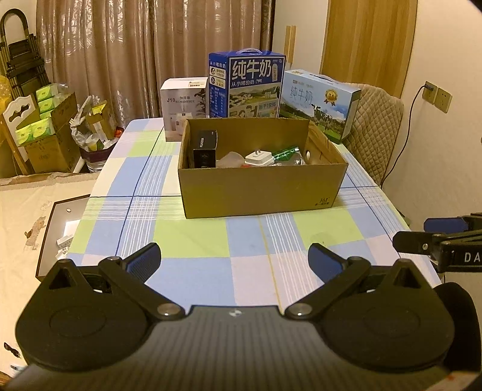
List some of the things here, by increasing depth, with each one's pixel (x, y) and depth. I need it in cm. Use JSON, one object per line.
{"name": "open cardboard box", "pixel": [209, 192], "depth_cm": 41.8}
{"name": "small black box", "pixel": [205, 146], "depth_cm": 43.8}
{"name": "white plastic adapter", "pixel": [258, 158], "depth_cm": 56.4}
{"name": "blue milk carton box", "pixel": [245, 83], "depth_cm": 57.5}
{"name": "white product box", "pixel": [186, 97], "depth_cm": 59.8}
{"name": "white plastic adapter", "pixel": [62, 253], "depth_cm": 60.7}
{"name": "blue milk carton box", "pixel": [332, 104], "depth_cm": 67.6}
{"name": "beige quilted chair", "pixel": [372, 138], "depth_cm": 91.7}
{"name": "open cardboard box", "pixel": [58, 152], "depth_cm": 93.1}
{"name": "open cardboard box", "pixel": [102, 123], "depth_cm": 103.2}
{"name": "brown curtain", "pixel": [123, 52], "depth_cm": 126.1}

